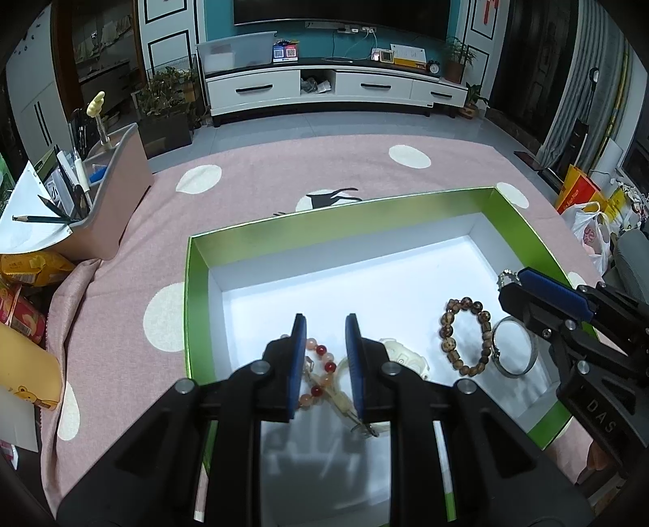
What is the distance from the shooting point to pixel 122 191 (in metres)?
0.235

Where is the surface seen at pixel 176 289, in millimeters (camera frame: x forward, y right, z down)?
(205, -139, 31)

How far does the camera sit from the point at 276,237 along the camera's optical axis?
171 millimetres

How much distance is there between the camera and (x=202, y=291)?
0.148 m

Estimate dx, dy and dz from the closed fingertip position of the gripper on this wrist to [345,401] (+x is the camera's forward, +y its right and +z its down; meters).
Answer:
(0.011, 0.014, 0.058)

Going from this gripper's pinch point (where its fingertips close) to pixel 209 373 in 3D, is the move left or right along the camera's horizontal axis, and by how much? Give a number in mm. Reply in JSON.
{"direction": "left", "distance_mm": 64}

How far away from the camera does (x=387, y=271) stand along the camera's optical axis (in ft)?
0.732

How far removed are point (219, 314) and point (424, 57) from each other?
2.354m

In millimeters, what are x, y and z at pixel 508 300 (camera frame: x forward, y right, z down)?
(112, 105, 24)

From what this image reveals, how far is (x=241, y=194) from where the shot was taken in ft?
0.950

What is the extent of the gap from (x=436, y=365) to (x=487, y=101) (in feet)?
9.296

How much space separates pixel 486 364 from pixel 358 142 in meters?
0.361

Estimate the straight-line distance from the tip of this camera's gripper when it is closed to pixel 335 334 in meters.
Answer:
0.061

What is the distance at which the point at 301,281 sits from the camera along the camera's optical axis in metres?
0.213

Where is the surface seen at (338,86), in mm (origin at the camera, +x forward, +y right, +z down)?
(1400, 94, -1151)

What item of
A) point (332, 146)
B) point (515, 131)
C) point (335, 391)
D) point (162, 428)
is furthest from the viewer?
point (515, 131)

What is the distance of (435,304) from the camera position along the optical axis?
0.204m

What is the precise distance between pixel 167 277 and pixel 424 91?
2.074m

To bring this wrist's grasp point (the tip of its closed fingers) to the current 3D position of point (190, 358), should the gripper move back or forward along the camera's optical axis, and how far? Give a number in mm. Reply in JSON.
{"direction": "back", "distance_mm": 29}

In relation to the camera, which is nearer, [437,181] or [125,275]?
[125,275]

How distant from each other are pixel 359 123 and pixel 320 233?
159.0cm

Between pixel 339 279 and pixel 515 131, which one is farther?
pixel 515 131

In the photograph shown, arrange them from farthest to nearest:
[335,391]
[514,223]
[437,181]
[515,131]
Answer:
[515,131], [437,181], [514,223], [335,391]

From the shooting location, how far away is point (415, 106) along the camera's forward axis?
1645 millimetres

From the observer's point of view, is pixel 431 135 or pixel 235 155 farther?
pixel 431 135

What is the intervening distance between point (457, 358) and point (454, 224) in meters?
0.133

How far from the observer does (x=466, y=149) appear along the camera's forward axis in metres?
0.413
